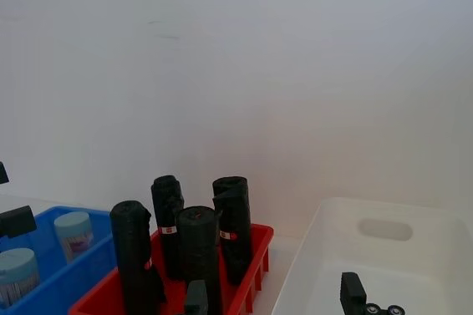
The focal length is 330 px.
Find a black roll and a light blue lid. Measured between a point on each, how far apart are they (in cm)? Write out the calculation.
Black roll: pixel (142, 284), depth: about 38.8 cm
Light blue lid: pixel (17, 262), depth: about 41.8 cm
Difference across the image: about 17.3 cm
Depth difference = 41.8 - 38.8 = 3.0 cm
Total distance = sqrt(difference across the image^2 + depth difference^2) = sqrt(17.3^2 + 3.0^2) = 17.6 cm
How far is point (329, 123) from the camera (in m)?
0.519
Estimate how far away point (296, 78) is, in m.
0.510
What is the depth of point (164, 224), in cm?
46.4
